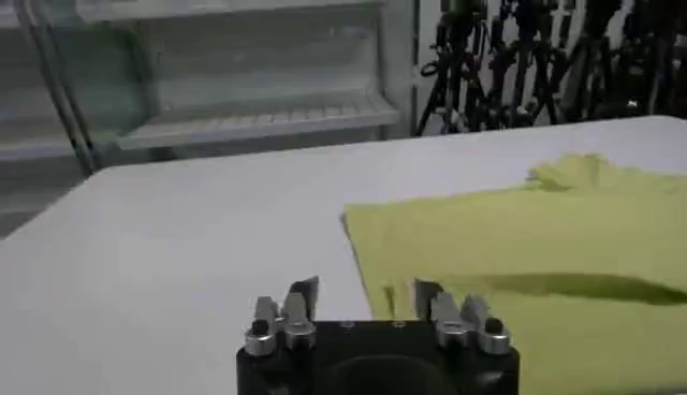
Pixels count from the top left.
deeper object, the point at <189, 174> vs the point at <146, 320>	the point at <189, 174>
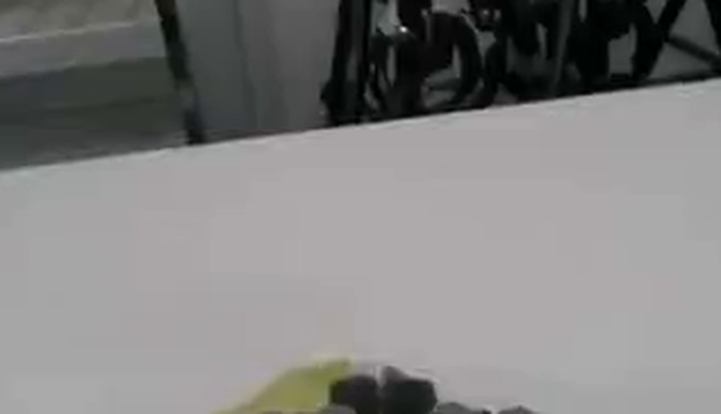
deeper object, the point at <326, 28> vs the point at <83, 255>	the point at <326, 28>
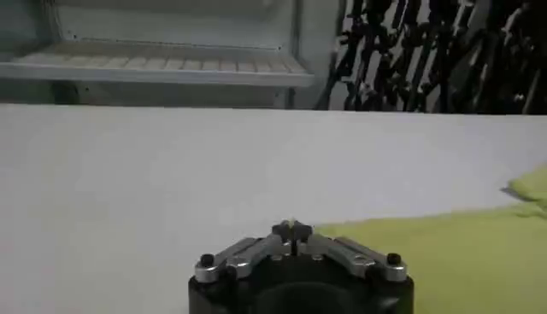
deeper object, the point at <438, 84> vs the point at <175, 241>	the point at <438, 84>
